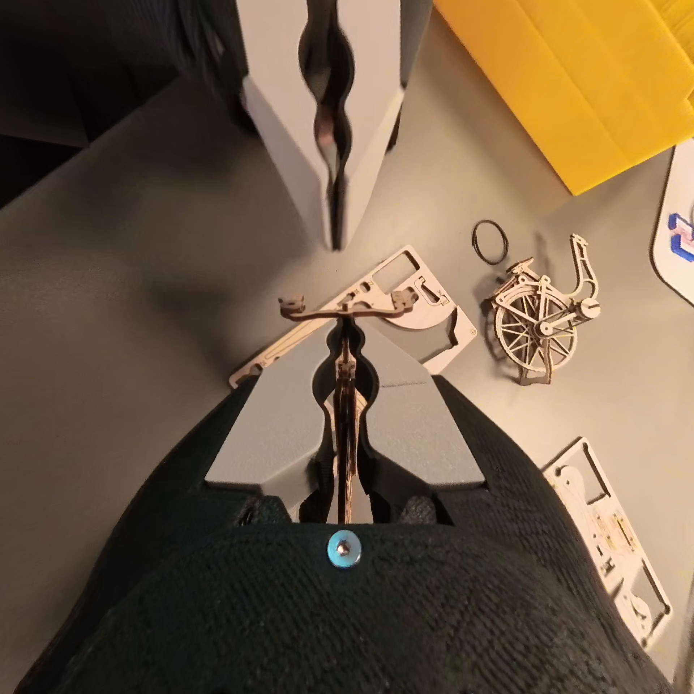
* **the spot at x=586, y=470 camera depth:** 24.7 centimeters
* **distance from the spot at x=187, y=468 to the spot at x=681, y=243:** 50.2 centimeters
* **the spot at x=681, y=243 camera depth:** 32.3 centimeters
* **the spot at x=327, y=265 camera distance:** 20.8 centimeters
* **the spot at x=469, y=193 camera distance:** 25.6 centimeters
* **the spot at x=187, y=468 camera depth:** 6.8 centimeters
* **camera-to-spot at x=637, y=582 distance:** 24.3 centimeters
